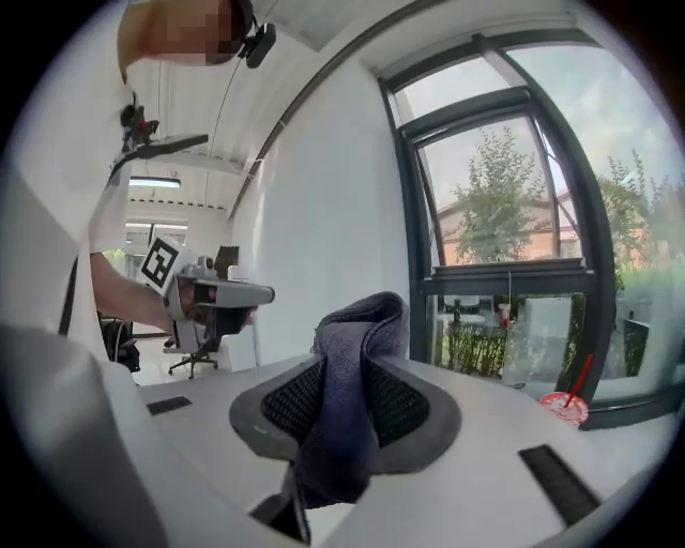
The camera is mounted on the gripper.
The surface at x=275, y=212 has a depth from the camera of one hundred twenty-one centimetres.
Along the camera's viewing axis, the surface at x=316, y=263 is seventy-nine centimetres out.
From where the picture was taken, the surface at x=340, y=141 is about sixty-seven centimetres away.
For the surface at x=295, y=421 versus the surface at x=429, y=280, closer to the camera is the surface at x=295, y=421.
